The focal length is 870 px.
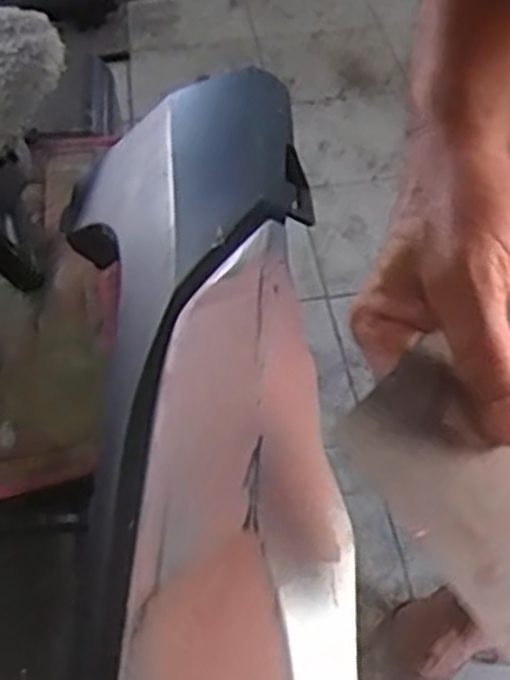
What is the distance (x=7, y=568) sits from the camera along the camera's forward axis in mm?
682

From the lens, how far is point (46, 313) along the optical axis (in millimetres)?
849

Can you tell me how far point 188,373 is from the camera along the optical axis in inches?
16.78

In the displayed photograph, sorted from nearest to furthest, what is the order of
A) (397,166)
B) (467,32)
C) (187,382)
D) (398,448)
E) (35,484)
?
(398,448) < (467,32) < (187,382) < (35,484) < (397,166)

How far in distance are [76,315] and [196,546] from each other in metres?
0.508

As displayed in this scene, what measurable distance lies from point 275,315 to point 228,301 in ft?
0.091

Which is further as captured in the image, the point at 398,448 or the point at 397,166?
the point at 397,166

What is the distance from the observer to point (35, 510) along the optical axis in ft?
2.322

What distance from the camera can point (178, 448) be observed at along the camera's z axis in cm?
38.4

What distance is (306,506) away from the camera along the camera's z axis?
1.214 feet

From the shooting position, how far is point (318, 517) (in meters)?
0.369

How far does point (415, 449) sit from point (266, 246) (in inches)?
7.84

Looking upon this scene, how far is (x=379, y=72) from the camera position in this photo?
2.043 metres

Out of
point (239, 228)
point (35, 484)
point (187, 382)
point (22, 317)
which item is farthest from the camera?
point (22, 317)

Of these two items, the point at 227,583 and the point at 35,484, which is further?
the point at 35,484

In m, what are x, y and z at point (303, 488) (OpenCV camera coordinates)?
(0.021, 0.064, 0.376)

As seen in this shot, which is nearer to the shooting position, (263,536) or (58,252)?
(263,536)

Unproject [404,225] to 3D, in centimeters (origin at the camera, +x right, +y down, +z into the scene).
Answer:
(5.7, -4.4, 33.1)

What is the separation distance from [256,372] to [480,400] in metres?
0.131

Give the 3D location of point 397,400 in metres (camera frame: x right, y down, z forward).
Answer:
(0.052, 0.022, 0.316)

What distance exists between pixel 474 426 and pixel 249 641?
0.116 m

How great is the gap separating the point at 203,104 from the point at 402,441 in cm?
37.2

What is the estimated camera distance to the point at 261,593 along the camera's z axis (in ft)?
1.101
